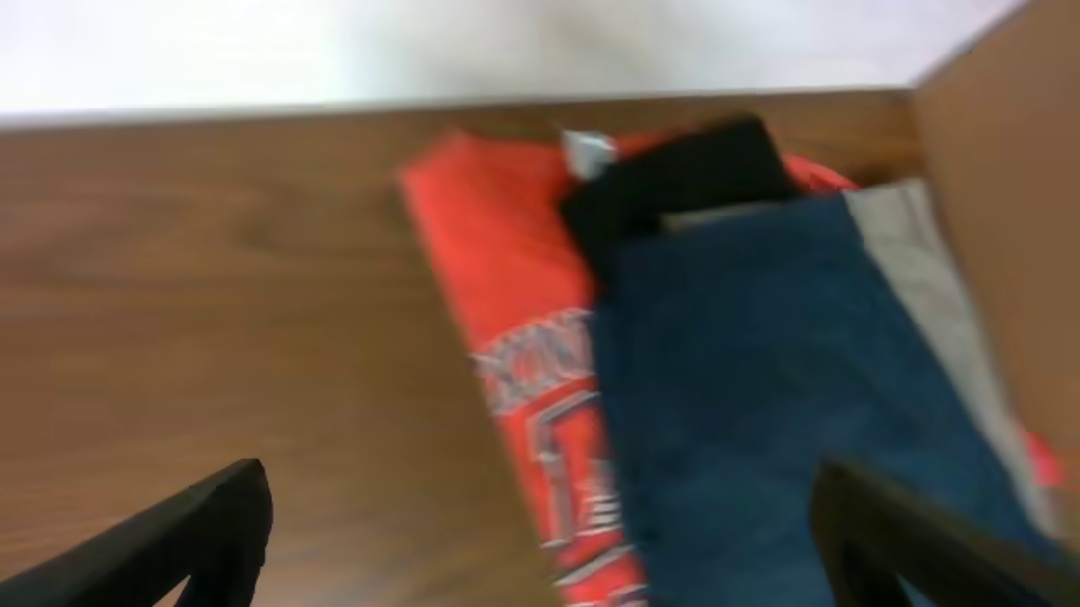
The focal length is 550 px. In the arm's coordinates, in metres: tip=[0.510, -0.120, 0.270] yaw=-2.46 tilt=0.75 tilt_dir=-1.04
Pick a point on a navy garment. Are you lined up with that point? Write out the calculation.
Navy garment: pixel (760, 371)
Where the gripper would land if lowered straight down: (476, 481)
Error right in the image: about 0.180 m
Error up in the image: about 0.071 m
Image right, in the arm's axes = (cos(yaw), sin(yaw)) = (cos(-2.46), sin(-2.46)) = (-0.777, -0.630)
Image up, in the arm's axes = (-sin(yaw), cos(yaw)) = (0.630, -0.777)
Move = error right * image right + error up * image up = 0.180 * (-0.777, -0.630) + 0.071 * (0.630, -0.777) = (-0.095, -0.169) m
New position = tip + move = (0.510, -0.120) + (-0.095, -0.169) = (0.415, -0.289) m
Distance to move = sqrt((-0.095)^2 + (-0.169)^2) = 0.194 m
Lined up (within 0.02 m)? 0.194 >= 0.02, so no
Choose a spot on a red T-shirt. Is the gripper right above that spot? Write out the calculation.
Red T-shirt: pixel (508, 287)
Where the gripper would land if lowered straight down: (476, 481)
Error right in the image: about 0.015 m
Error up in the image: about 0.128 m
Image right, in the arm's axes = (cos(yaw), sin(yaw)) = (cos(-2.46), sin(-2.46)) = (-0.777, -0.630)
Image up, in the arm's axes = (-sin(yaw), cos(yaw)) = (0.630, -0.777)
Move = error right * image right + error up * image up = 0.015 * (-0.777, -0.630) + 0.128 * (0.630, -0.777) = (0.069, -0.109) m
New position = tip + move = (0.510, -0.120) + (0.069, -0.109) = (0.579, -0.229) m
Distance to move = sqrt(0.069^2 + (-0.109)^2) = 0.129 m
Lined up (within 0.02 m)? 0.129 >= 0.02, so no
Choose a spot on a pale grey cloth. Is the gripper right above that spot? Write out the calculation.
Pale grey cloth: pixel (945, 321)
Where the gripper would land if lowered straight down: (476, 481)
Error right in the image: about 0.327 m
Error up in the image: about 0.113 m
Image right, in the arm's axes = (cos(yaw), sin(yaw)) = (cos(-2.46), sin(-2.46)) = (-0.777, -0.630)
Image up, in the arm's axes = (-sin(yaw), cos(yaw)) = (0.630, -0.777)
Move = error right * image right + error up * image up = 0.327 * (-0.777, -0.630) + 0.113 * (0.630, -0.777) = (-0.183, -0.294) m
New position = tip + move = (0.510, -0.120) + (-0.183, -0.294) = (0.327, -0.414) m
Distance to move = sqrt((-0.183)^2 + (-0.294)^2) = 0.346 m
Lined up (within 0.02 m)? 0.346 >= 0.02, so no
